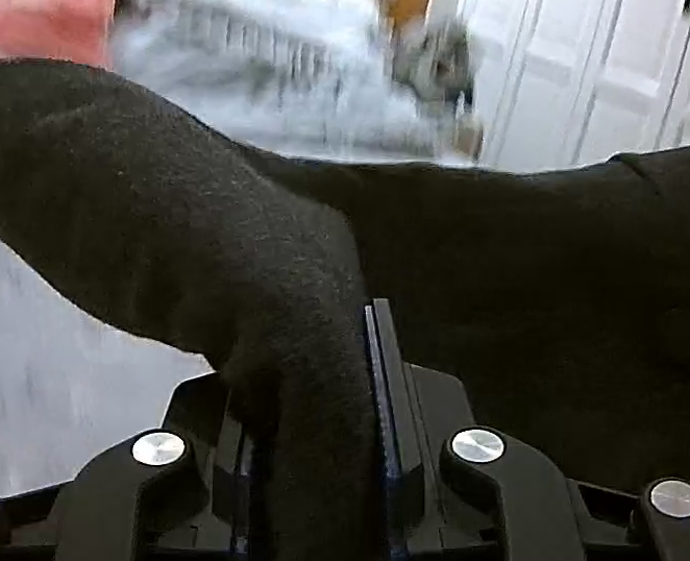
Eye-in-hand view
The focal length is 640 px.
Depth estimate for point (x=405, y=551), please. Report lengths in cm. Round it. roughly 7cm
Quick one: depth of point (x=304, y=398) (cm)? Round it. roughly 10cm
Depth check: is point (x=269, y=469) in front of point (x=548, y=77) from the camera's point of view? yes
100cm — is point (x=215, y=55) closer than that to the camera? no
Which is closest to the camera between point (x=297, y=294) and point (x=81, y=17)? point (x=297, y=294)
In three-dimensional space, how far apart are point (x=81, y=17) and point (x=548, y=77) (cm)? Round it. roughly 169cm
